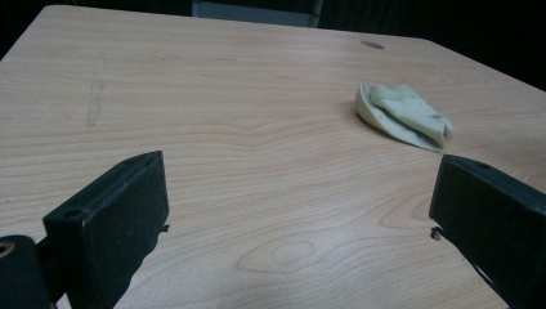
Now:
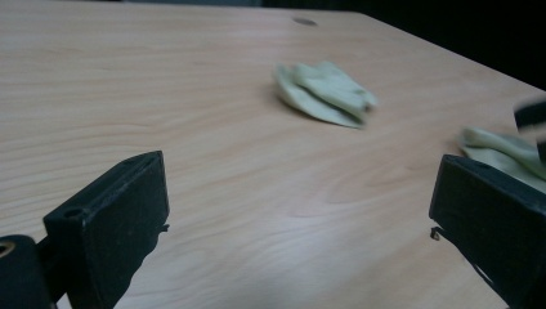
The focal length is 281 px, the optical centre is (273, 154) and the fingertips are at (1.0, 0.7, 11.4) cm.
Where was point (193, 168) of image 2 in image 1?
[288, 170]
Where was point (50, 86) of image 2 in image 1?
[164, 87]
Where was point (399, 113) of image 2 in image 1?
[477, 142]
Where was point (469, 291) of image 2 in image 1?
out of view
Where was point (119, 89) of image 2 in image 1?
[217, 94]
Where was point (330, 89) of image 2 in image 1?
[408, 111]
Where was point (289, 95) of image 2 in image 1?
[370, 114]
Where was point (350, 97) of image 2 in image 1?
[428, 121]
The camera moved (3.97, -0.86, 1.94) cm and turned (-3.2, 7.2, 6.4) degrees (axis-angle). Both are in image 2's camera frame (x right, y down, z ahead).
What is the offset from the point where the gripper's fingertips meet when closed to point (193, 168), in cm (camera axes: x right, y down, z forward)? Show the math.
Same point in image 1: (288, 170)
Lens distortion: small
With the camera's turn undone = (288, 170) rotated by (3.2, -7.2, -6.4) degrees = (254, 155)
Shift in x = 254 − 193 = 61 px
Pixels from centre = 254 − 273 = -19 px
Depth = (focal length × move right − pixels from centre × move ahead) ÷ shift = (281 × 3.97 − (-19) × 1.94) ÷ 61 = (1115.57 − (-36.86)) ÷ 61 = 1152.43 ÷ 61 = 18.9 cm
Right of the camera = (x − centre x) × depth ÷ focal length = (193 − 273) × 18.9 ÷ 281 = -5.4 cm
Down from the camera = (y − centre y) × depth ÷ focal length = (168 − 154) × 18.9 ÷ 281 = 0.9 cm
Offset = (right, down, depth) − fingertips = (-5.4, 0.9, 18.9) − (1.0, 0.7, 11.4) = (-6.4, 0.2, 7.5) cm
If I closed now, would that point be between the fingertips? no
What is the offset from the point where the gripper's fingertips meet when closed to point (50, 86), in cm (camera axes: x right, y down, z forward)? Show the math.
Same point in image 1: (164, 87)
Lens distortion: small
With the camera's turn undone = (164, 87) rotated by (3.2, -7.2, -6.4) degrees = (111, 81)
Shift in x = 111 − 50 = 61 px
Pixels from centre = 111 − 273 = -162 px
Depth = (focal length × move right − pixels from centre × move ahead) ÷ shift = (281 × 3.97 − (-162) × 1.94) ÷ 61 = (1115.57 − (-314.28)) ÷ 61 = 1429.85 ÷ 61 = 23.4 cm
Right of the camera ≈ -18.8 cm
Down from the camera ≈ -5.7 cm
Offset = (right, down, depth) − fingertips = (-18.8, -5.7, 23.4) − (1.0, 0.7, 11.4) = (-19.8, -6.4, 12.0) cm
If I closed now, would that point be between the fingertips? no
